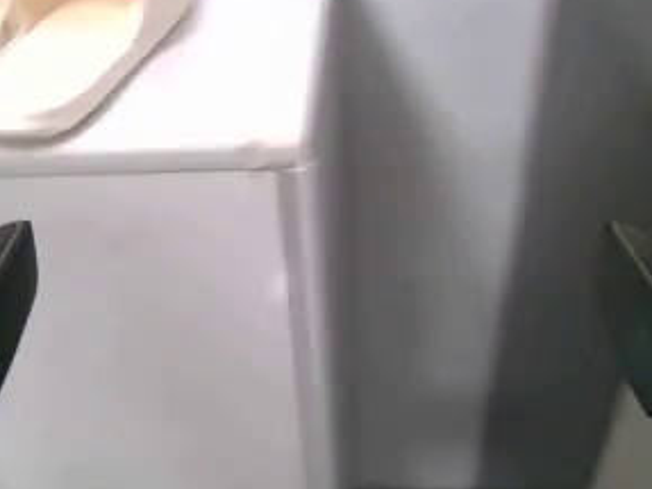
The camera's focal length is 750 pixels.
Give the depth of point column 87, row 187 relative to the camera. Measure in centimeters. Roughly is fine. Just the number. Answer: 42
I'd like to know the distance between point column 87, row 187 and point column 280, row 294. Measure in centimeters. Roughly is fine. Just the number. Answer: 14
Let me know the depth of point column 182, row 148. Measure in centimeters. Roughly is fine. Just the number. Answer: 40
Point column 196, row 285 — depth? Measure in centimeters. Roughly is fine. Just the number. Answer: 47
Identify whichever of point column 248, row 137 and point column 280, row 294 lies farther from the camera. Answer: point column 280, row 294
